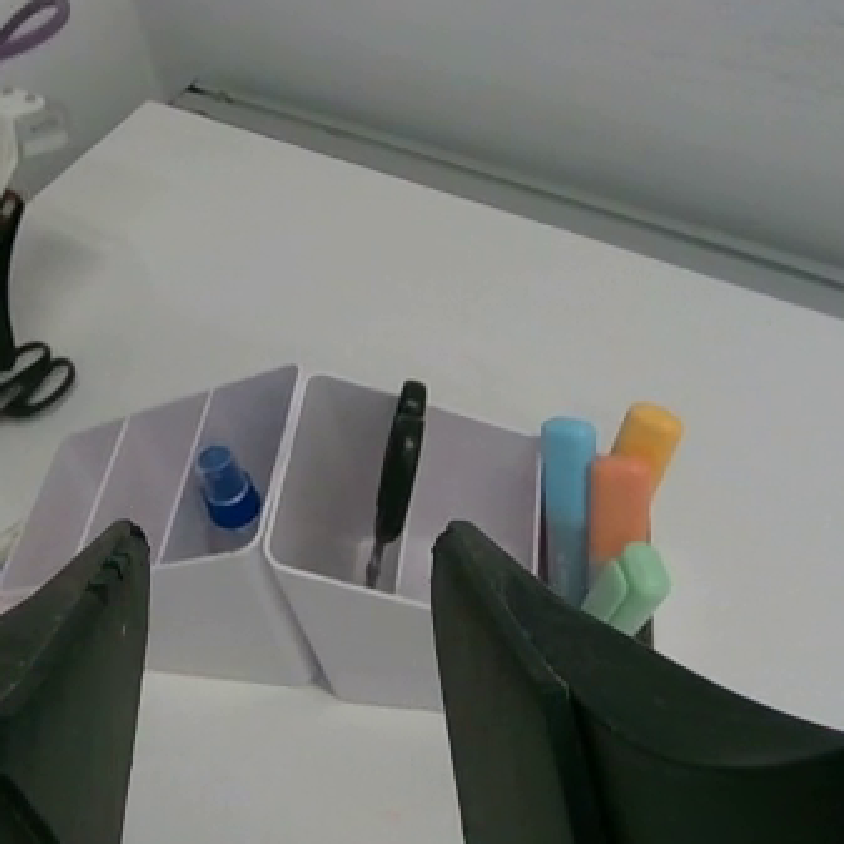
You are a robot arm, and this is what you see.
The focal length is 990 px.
[request] How far forward must the end effector still travel before its fingertips draw level with the blue pen seen at (567, 437) (inches)?
[reply] 6.9 inches.
[request] How far forward must the end effector still travel before its fingertips draw level with the blue-capped bottle seen at (231, 499) (inches)?
[reply] 6.4 inches.
[request] The blue pen seen at (567, 437) is to the right of the end effector, true?
[reply] Yep.
